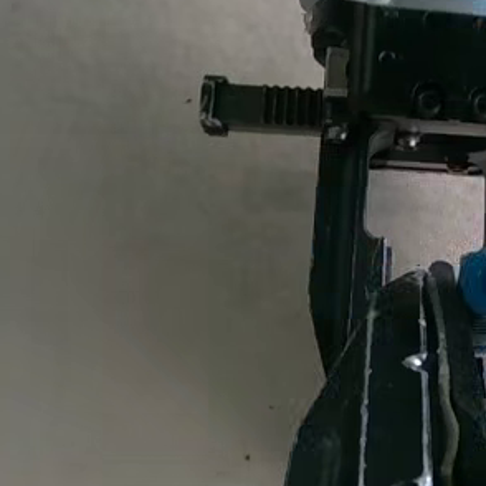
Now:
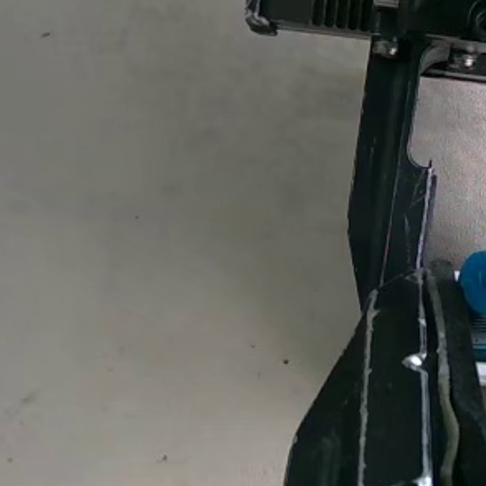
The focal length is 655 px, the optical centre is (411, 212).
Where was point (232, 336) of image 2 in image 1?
[188, 440]
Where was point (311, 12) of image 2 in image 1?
[262, 112]
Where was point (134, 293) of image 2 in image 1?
[83, 406]
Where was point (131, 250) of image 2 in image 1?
[78, 362]
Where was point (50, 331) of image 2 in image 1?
out of view
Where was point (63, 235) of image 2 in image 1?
[5, 353]
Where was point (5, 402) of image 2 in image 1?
out of view
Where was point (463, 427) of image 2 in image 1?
on the gripper
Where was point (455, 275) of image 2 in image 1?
on the gripper
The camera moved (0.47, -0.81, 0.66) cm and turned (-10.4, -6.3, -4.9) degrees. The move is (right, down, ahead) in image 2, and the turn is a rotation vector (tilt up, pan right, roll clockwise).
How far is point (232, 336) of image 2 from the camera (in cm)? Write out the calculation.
Match in image 1: (188, 440)
Lens distortion: small
Corrected for the turn = (188, 440) rotated by (10.4, 6.3, 4.9) degrees = (261, 293)
Parallax in y = 293 − 336 = -43 px
Pixels from centre = 293 − 212 = 81 px
Depth = (focal length × move down − pixels from centre × move ahead) ÷ parallax = (655 × (-0.81) − 81 × 0.66) ÷ (-43) = (-530.55 − 53.46) ÷ (-43) = -584.01 ÷ (-43) = 13.6 cm
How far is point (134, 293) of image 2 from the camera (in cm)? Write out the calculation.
Match in image 1: (83, 406)
Lens distortion: small
Corrected for the turn = (83, 406) rotated by (10.4, 6.3, 4.9) degrees = (168, 253)
Parallax in y = 253 − 293 = -40 px
Pixels from centre = 253 − 212 = 41 px
Depth = (focal length × move down − pixels from centre × move ahead) ÷ parallax = (655 × (-0.81) − 41 × 0.66) ÷ (-40) = (-530.55 − 27.06) ÷ (-40) = -557.61 ÷ (-40) = 13.9 cm
